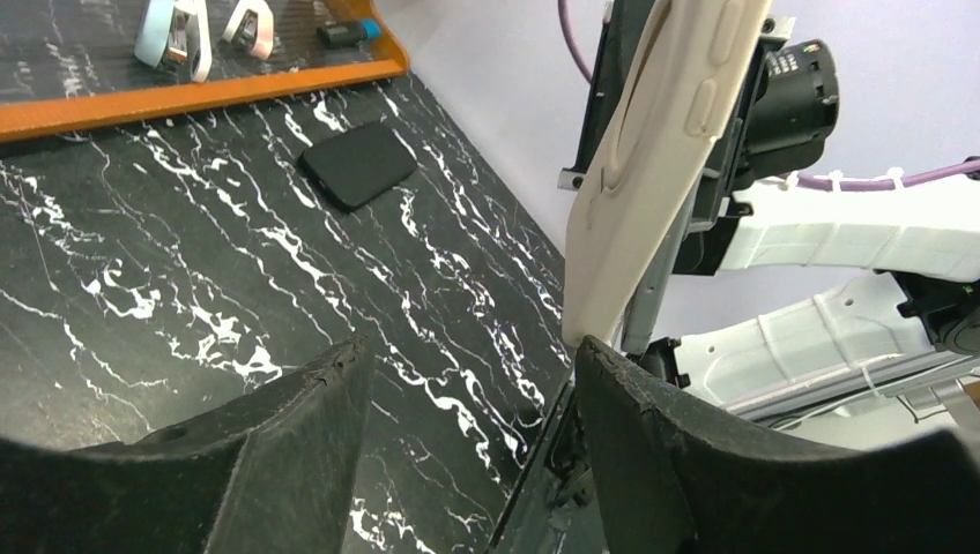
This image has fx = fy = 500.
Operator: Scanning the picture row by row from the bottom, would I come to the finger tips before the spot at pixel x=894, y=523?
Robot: no
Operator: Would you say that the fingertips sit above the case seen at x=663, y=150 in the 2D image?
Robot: no
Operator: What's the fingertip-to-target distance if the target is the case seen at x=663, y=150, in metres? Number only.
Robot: 0.075
